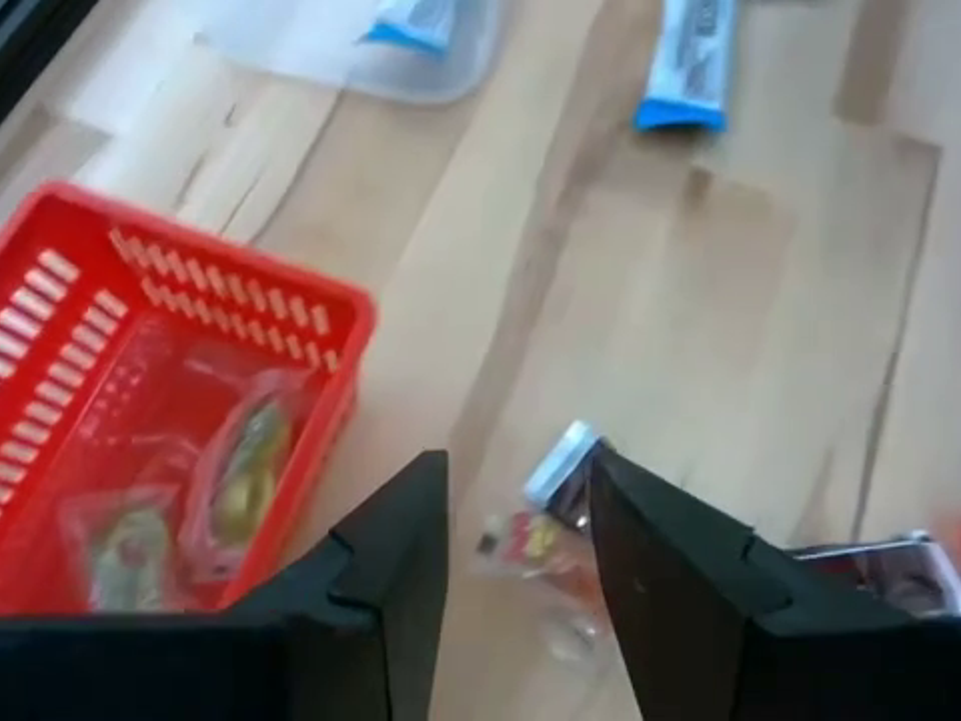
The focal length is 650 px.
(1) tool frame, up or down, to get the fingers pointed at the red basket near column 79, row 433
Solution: Down
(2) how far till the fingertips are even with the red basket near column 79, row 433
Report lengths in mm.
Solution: 98 mm
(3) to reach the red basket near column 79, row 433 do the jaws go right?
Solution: No
